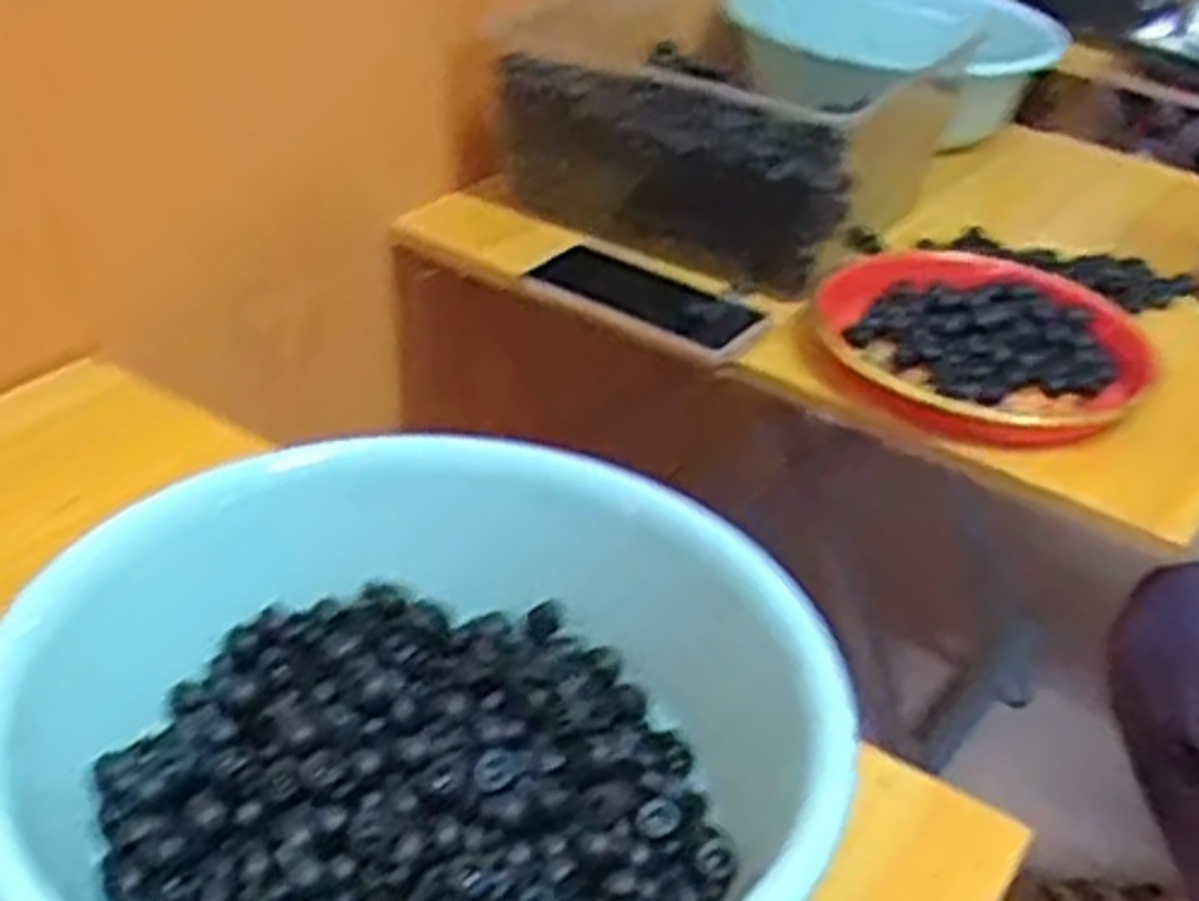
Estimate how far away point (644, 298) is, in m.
0.951
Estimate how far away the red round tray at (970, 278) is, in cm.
94.1
